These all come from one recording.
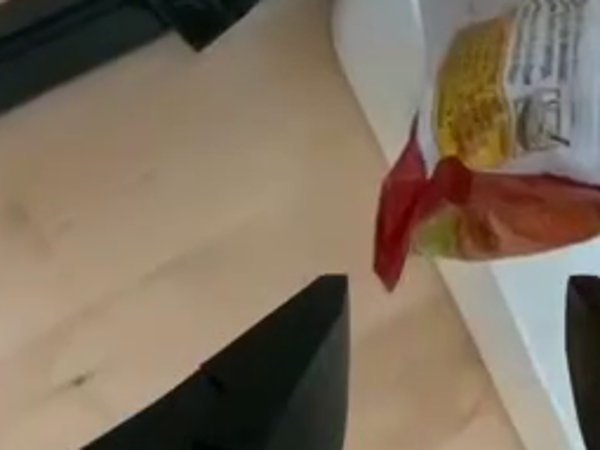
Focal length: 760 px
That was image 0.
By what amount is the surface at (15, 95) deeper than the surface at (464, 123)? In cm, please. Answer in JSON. {"result_cm": 4.3}
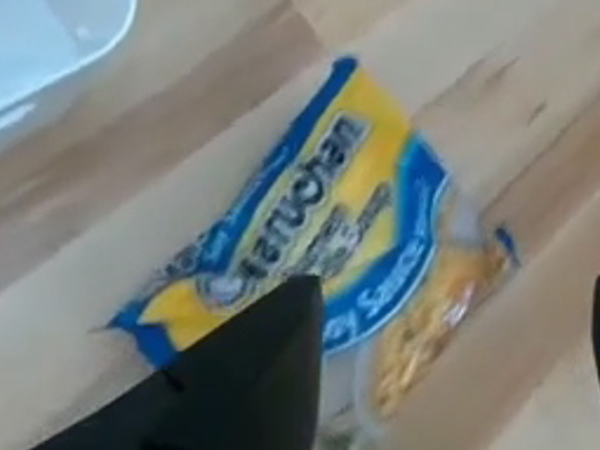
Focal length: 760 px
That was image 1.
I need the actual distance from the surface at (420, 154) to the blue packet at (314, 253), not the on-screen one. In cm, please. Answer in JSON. {"result_cm": 6.1}
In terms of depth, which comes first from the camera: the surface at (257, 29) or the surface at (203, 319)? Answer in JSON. {"result": "surface at (203, 319)"}
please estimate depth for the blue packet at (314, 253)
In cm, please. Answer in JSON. {"result_cm": 27.5}
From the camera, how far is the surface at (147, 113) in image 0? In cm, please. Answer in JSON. {"result_cm": 19.2}
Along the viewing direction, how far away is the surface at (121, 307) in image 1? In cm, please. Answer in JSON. {"result_cm": 28.9}
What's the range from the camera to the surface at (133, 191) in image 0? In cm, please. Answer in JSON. {"result_cm": 19.5}
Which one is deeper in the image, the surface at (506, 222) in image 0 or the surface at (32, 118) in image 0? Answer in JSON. {"result": "surface at (32, 118) in image 0"}
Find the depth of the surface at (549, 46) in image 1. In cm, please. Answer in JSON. {"result_cm": 37.3}
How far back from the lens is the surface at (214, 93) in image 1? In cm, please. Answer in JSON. {"result_cm": 31.3}
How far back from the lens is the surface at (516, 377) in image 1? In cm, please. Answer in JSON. {"result_cm": 33.7}
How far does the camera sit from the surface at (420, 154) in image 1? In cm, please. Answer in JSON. {"result_cm": 29.8}
